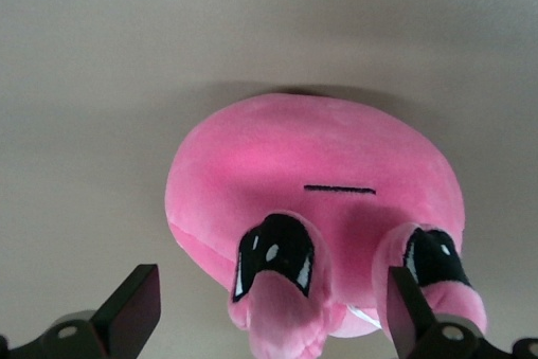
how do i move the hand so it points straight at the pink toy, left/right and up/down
Right 0.011 metres, up 0.030 metres.

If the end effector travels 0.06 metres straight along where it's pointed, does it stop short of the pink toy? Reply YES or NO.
NO.

